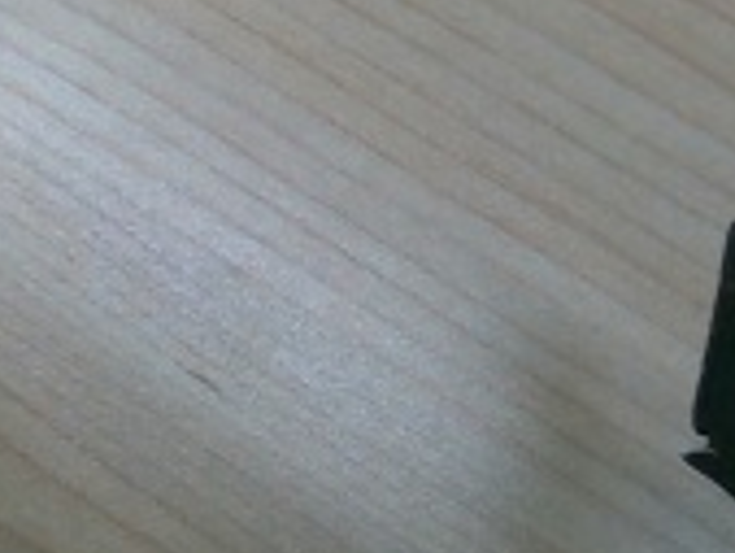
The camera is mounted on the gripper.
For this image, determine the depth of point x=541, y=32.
13.8 cm.
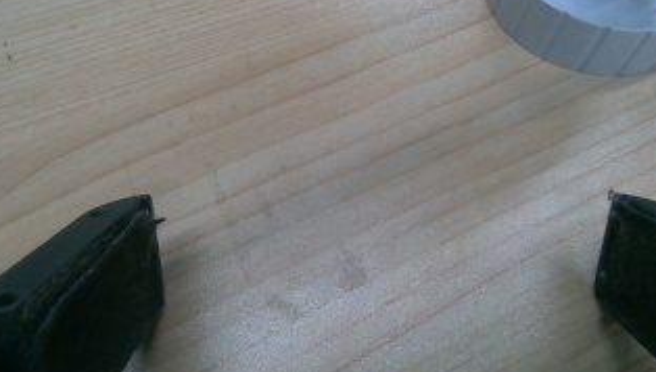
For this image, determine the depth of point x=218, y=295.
9.4 cm.
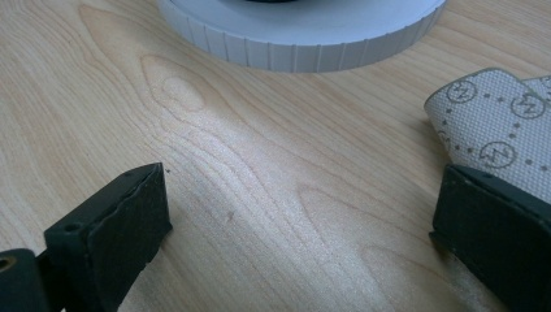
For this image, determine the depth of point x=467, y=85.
9.4 cm.
